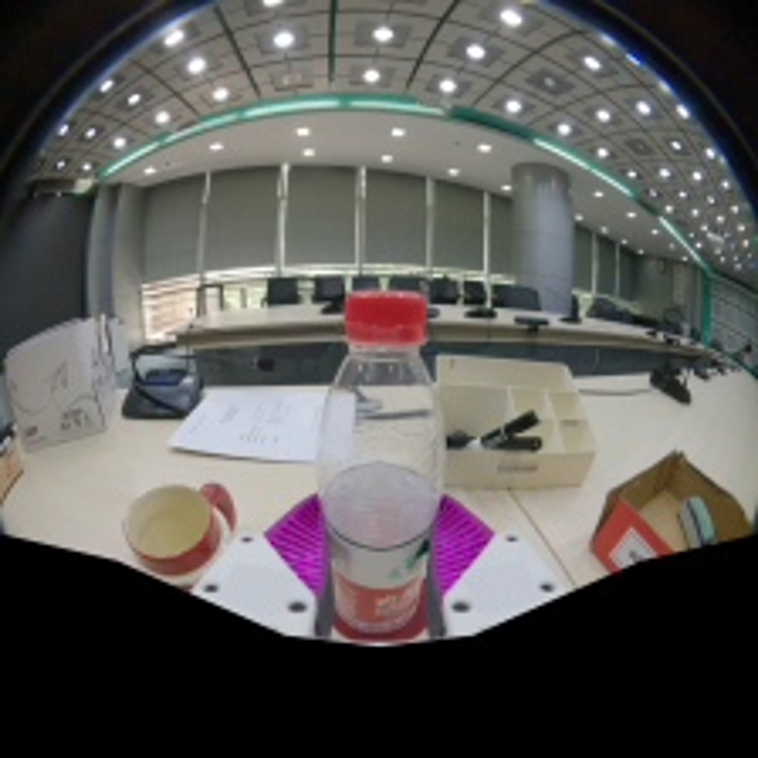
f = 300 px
Where would you grab the red-and-white cup, its left or right side, to pull it in toward the middle of the image?
right
When the red plastic cap @ (380, 316) is spotted before the red-and-white cup during a straight side-to-side glance across the photo, toward which side, right or left, is the glance moving?
left
After applying np.flipud to the image, which would appear lower, the red-and-white cup or the red plastic cap @ (380, 316)?
the red plastic cap
Trimming the picture strip by strip from its top, does the red plastic cap @ (380, 316) survive longer than the red-and-white cup?
no
